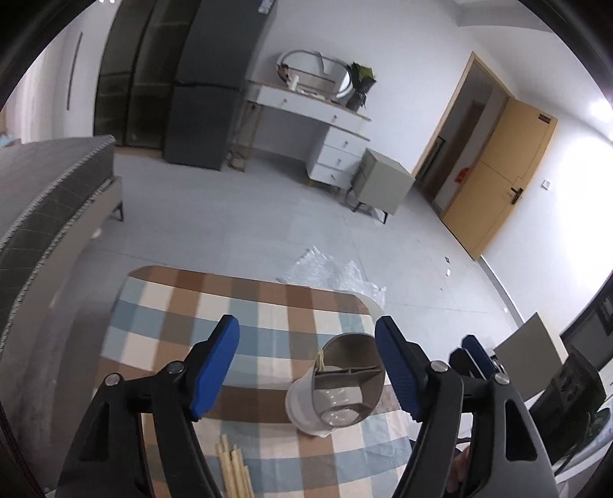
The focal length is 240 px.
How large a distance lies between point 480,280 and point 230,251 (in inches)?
91.20

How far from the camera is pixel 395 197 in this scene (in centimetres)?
174.0

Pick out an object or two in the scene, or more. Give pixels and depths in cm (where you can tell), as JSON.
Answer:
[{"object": "checked tablecloth", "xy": [215, 307], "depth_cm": 47.3}, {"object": "grey mattress bed", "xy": [46, 199]}, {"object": "grey utensil holder", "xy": [339, 387]}]

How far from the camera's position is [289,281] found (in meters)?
1.081

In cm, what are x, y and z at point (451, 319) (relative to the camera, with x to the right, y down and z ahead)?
(96.0, 38.2, 130.6)

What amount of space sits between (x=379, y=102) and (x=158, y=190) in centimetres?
192.1

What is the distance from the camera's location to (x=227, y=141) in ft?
4.874

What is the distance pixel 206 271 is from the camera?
3.138 feet

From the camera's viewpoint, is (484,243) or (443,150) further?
(443,150)

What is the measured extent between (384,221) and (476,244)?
130.8 centimetres

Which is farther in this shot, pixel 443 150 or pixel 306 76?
pixel 443 150

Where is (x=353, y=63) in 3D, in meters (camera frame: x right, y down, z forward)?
(0.389, -1.619, 1.397)

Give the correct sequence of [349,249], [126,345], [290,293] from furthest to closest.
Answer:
[349,249]
[290,293]
[126,345]

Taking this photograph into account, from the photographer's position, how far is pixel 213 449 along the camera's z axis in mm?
269

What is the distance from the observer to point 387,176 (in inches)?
63.81

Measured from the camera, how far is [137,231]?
0.943 meters

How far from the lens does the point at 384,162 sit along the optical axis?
5.176ft

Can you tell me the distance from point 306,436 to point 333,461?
0.245ft
